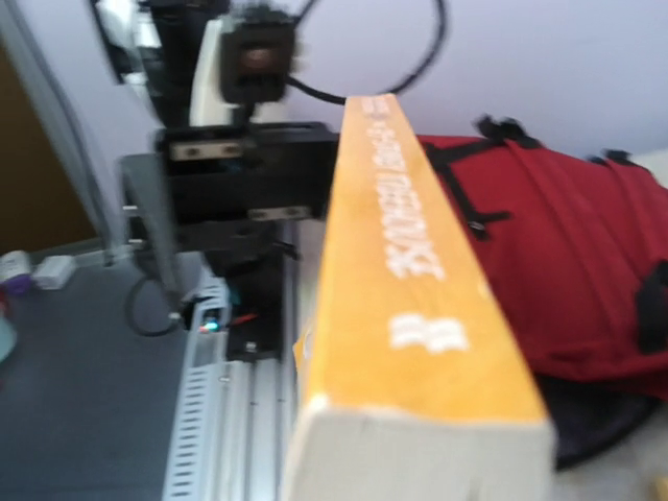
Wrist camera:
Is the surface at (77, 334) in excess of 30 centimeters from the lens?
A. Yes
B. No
A.

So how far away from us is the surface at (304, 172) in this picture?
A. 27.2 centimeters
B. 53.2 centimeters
A.

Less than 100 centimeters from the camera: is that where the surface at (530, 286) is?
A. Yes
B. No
A.

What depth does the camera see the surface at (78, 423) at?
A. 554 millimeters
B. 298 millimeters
A.

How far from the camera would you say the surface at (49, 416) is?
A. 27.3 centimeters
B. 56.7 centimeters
B.

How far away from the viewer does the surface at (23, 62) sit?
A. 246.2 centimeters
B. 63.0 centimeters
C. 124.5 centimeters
B.

